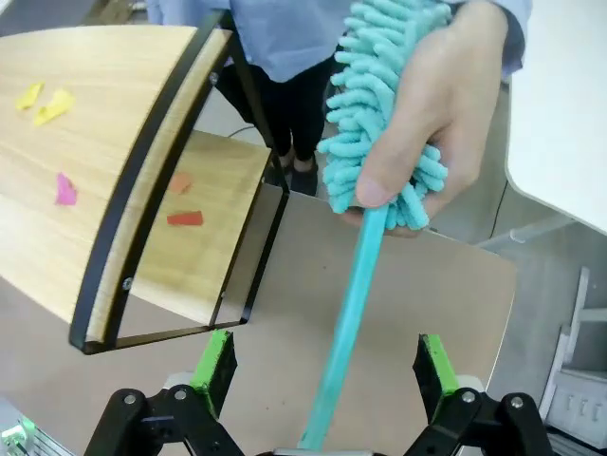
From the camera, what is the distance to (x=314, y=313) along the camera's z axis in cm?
48.6

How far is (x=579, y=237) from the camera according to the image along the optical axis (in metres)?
1.28

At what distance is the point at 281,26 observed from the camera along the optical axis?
457mm

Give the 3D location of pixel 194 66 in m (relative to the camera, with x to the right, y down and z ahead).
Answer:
(-0.064, -0.101, 0.181)

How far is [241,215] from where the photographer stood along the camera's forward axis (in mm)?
351

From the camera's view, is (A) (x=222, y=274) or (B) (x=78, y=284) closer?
(B) (x=78, y=284)

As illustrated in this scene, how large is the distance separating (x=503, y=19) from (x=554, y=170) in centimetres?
50.0

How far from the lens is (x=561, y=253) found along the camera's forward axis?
1.28 m

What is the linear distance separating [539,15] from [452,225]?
913 millimetres

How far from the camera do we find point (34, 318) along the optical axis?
51.0 cm

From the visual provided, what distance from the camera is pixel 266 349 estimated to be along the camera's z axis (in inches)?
18.92

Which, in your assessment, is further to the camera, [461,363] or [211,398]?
[461,363]

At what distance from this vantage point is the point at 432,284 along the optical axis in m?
0.48

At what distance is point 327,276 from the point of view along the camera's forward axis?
0.49 metres

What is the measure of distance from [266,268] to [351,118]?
1.149 ft

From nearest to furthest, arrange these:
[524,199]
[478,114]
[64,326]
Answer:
[478,114] < [64,326] < [524,199]

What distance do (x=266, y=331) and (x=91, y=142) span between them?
1.222 feet

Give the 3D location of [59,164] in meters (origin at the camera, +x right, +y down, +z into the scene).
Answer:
(-0.154, -0.045, 0.177)

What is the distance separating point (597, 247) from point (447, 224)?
0.89 meters

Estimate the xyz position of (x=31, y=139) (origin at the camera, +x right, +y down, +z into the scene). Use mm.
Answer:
(-193, -69, 183)

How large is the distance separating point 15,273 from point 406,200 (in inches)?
9.47

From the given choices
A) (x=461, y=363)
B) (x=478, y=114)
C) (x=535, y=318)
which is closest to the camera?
(x=478, y=114)

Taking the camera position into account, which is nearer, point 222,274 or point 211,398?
point 211,398
